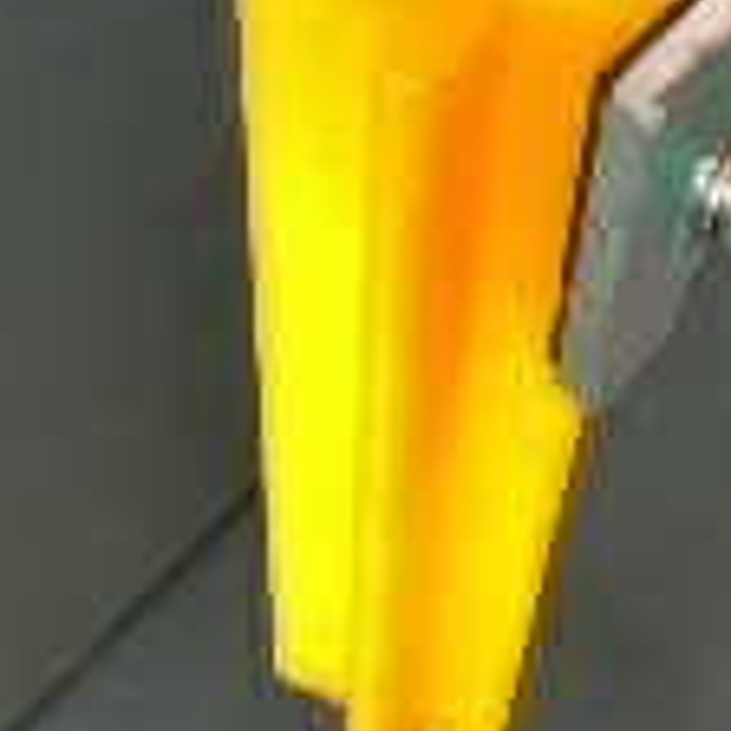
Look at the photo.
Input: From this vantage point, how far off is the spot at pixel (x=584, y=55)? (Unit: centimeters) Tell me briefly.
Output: Looks like 12.5 centimeters.
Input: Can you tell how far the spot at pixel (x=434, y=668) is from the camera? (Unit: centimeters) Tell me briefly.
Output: 19.9 centimeters from the camera.
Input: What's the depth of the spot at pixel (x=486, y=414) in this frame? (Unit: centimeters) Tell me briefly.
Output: Approximately 16.0 centimeters.
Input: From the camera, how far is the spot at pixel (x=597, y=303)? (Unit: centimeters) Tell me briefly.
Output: About 12.1 centimeters.
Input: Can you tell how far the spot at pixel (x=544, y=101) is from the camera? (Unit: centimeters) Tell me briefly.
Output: 12.8 centimeters or so.
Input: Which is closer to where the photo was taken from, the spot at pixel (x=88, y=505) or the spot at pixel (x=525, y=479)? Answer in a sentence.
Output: The spot at pixel (x=525, y=479) sits closer.
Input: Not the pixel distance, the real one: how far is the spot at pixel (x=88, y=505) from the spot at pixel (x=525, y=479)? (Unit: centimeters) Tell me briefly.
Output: Just about 32.7 centimeters.
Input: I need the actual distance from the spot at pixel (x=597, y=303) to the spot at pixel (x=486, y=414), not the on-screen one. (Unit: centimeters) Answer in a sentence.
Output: The distance is about 4.1 centimeters.
